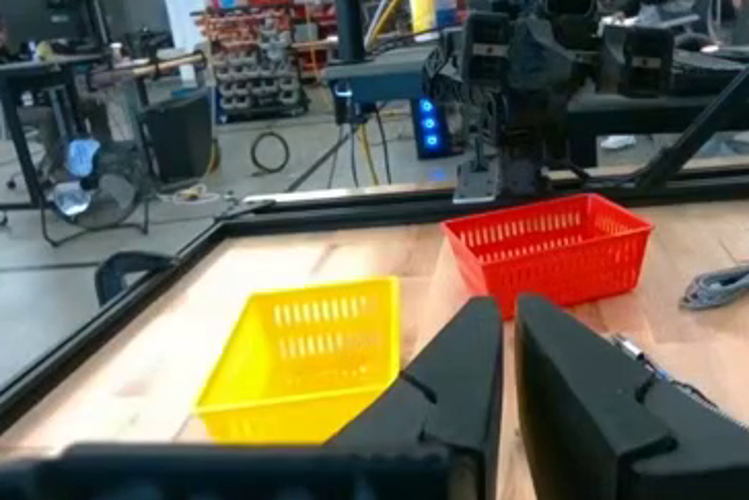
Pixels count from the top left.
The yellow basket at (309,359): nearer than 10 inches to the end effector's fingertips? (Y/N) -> N
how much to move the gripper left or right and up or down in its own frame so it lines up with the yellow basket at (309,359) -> left 4.3 inches / down 8.6 inches
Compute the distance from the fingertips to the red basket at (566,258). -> approx. 17.4 inches
